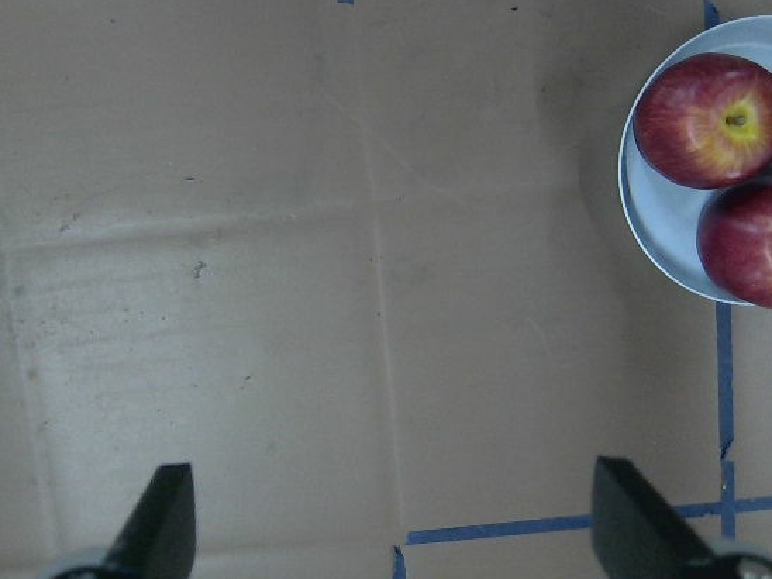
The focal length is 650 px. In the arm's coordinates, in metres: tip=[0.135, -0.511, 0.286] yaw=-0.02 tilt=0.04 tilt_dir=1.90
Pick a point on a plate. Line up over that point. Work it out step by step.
Plate: pixel (662, 209)
Spot straight below the gripper: (367, 304)
Error right in the picture: about 0.194 m
Error up in the picture: about 0.062 m
Picture right, in the arm's axes = (cos(yaw), sin(yaw)) = (cos(-0.02), sin(-0.02)) = (1.000, -0.020)
Picture up, in the arm's axes = (-sin(yaw), cos(yaw)) = (0.020, 1.000)
Move = error right * picture right + error up * picture up = 0.194 * (1.000, -0.020) + 0.062 * (0.020, 1.000) = (0.195, 0.058) m
New position = tip + move = (0.135, -0.511) + (0.195, 0.058) = (0.330, -0.453) m
Length of the move = sqrt(0.195^2 + 0.058^2) = 0.203 m
Already lined up (within 0.02 m)? 0.203 >= 0.02, so no
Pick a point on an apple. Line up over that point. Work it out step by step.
Apple: pixel (712, 117)
Spot straight below the gripper: (367, 304)
Error right in the picture: about 0.191 m
Error up in the picture: about 0.113 m
Picture right, in the arm's axes = (cos(yaw), sin(yaw)) = (cos(-0.02), sin(-0.02)) = (1.000, -0.020)
Picture up, in the arm's axes = (-sin(yaw), cos(yaw)) = (0.020, 1.000)
Move = error right * picture right + error up * picture up = 0.191 * (1.000, -0.020) + 0.113 * (0.020, 1.000) = (0.193, 0.109) m
New position = tip + move = (0.135, -0.511) + (0.193, 0.109) = (0.328, -0.402) m
Length of the move = sqrt(0.193^2 + 0.109^2) = 0.222 m
Already lined up (within 0.02 m)? 0.222 >= 0.02, so no
